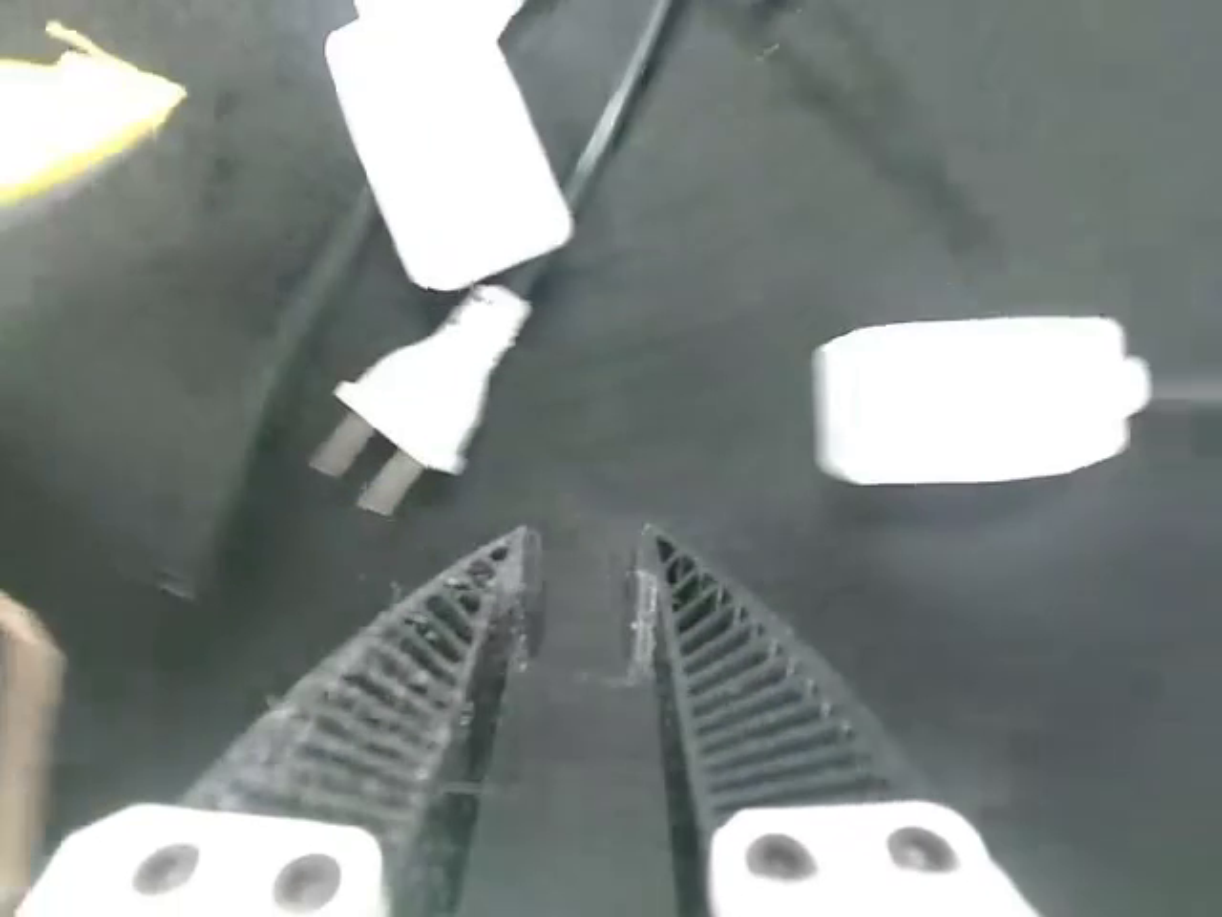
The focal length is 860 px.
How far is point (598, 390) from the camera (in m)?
0.19
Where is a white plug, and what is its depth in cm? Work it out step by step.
Location: (422, 396)
Edge pixels: (395, 350), (465, 448)
Span in the image = sqrt((465 - 395)^2 + (448 - 350)^2) = 120 px
True span ≈ 2.6 cm
Depth = focal length * true span / span in the image = 860 * 2.6 / 120 = 18.6 cm
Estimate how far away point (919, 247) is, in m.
0.19
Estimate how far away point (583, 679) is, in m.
0.19
